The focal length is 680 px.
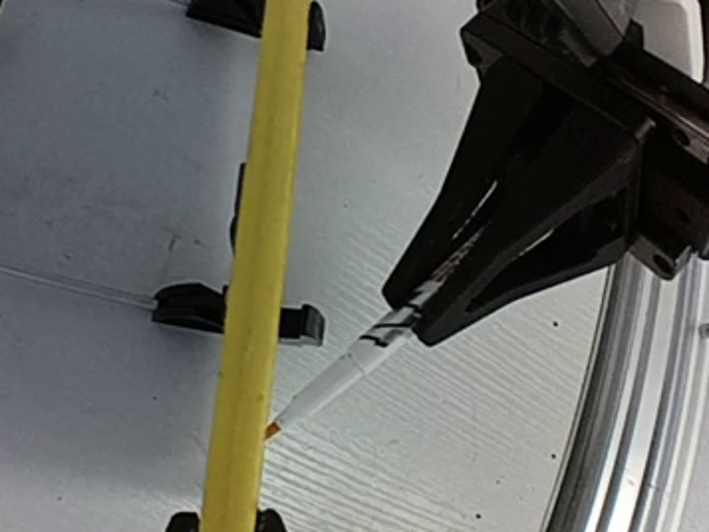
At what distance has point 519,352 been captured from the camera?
0.370m

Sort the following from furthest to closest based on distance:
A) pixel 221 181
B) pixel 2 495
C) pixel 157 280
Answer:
1. pixel 221 181
2. pixel 157 280
3. pixel 2 495

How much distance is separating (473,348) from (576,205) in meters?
0.181

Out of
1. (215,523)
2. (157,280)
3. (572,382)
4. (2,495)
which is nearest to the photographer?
(215,523)

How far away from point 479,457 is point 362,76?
21.4cm

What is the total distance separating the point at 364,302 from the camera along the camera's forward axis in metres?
0.329

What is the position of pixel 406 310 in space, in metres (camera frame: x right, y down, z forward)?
(0.015, 0.013, 0.199)

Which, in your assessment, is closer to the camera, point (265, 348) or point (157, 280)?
point (265, 348)

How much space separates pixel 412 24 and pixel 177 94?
0.163m

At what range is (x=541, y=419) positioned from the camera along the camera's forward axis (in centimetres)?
36.8

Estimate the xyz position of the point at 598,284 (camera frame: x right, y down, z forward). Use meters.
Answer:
(0.157, 0.014, 0.417)

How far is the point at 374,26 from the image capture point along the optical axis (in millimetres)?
378

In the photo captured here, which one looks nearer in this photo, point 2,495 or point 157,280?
point 2,495

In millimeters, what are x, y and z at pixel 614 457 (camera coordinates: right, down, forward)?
(157, 115, 377)

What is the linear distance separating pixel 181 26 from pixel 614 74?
21.8cm

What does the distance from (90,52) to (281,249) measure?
262mm

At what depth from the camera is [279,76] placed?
0.078 meters

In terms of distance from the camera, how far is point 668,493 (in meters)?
0.393

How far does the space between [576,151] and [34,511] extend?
0.757ft

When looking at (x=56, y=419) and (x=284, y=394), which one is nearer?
(x=56, y=419)

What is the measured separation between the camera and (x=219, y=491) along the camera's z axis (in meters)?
0.067

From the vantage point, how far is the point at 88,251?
0.268m

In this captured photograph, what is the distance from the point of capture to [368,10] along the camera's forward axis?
37.9 centimetres
